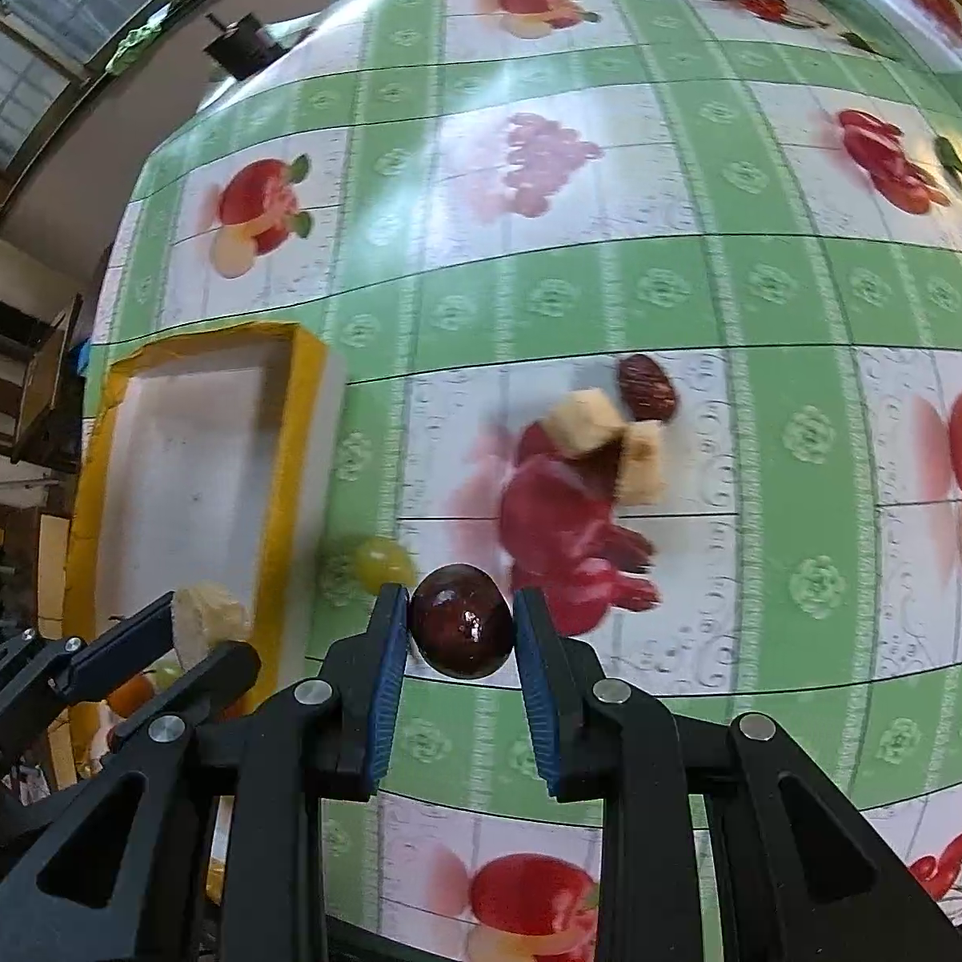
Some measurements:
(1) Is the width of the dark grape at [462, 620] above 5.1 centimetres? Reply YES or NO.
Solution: NO
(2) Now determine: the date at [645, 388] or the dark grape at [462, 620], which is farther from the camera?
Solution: date
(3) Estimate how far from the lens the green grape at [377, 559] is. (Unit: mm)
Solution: 193
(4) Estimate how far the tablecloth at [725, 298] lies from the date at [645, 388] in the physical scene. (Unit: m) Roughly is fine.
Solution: 0.06
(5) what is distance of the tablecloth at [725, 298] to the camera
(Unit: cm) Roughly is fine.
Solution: 18
